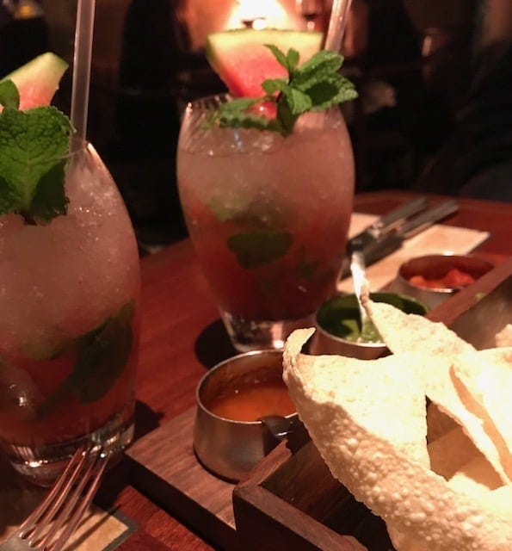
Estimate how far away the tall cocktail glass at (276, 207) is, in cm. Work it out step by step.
Opposite edges: (228, 96), (228, 334)
Actual span ≈ 12.2 cm
Span in the image = 334 - 96 = 238 px
Focal length ≈ 650 px
Depth = focal length · actual span / span in the image = 650 · 12.2 / 238 = 33.3 cm
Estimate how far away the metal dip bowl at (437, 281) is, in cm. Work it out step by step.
Opposite edges: (394, 287), (493, 265)
Actual span ≈ 6.1 cm
Span in the image = √((493 - 394)² + (287 - 265)²) = 101 px
Depth = focal length · actual span / span in the image = 650 · 6.1 / 101 = 39.3 cm
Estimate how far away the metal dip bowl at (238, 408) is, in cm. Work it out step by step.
Opposite edges: (240, 354), (240, 481)
Actual span ≈ 4.8 cm
Span in the image = 481 - 354 = 127 px
Depth = focal length · actual span / span in the image = 650 · 4.8 / 127 = 24.6 cm
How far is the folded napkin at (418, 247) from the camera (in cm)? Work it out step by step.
Opposite edges: (351, 223), (486, 240)
Actual span ≈ 9.5 cm
Span in the image = √((486 - 351)² + (240 - 223)²) = 136 px
Depth = focal length · actual span / span in the image = 650 · 9.5 / 136 = 45.4 cm
